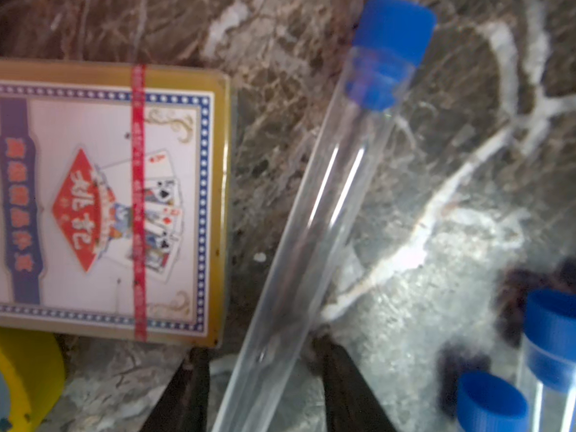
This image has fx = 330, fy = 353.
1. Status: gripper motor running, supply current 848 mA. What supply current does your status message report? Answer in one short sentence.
The reported supply current is 848 mA.
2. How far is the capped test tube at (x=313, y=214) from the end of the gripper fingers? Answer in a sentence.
I estimate 4.3 centimeters.
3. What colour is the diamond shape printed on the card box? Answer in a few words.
Red
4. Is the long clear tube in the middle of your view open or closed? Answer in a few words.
Closed with a cap
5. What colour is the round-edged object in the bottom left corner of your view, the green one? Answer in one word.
Yellow
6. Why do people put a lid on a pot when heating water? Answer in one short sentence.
A lid keeps the heat in so the water boils sooner.
